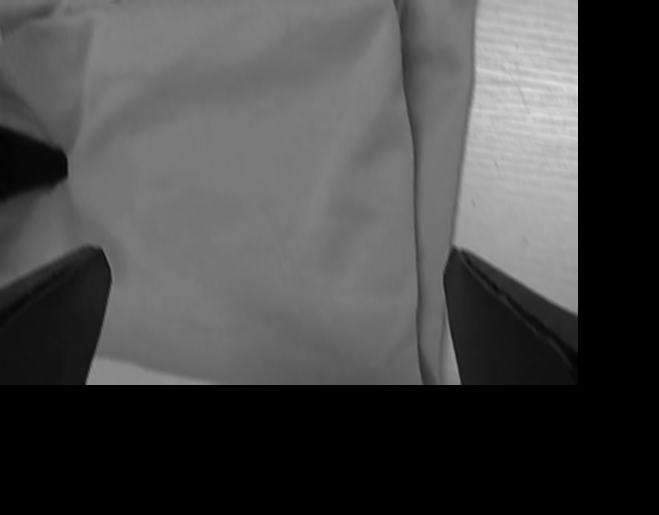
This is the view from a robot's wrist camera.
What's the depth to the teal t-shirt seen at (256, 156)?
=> roughly 266 mm
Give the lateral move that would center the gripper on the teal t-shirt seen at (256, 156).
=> 14 mm to the left
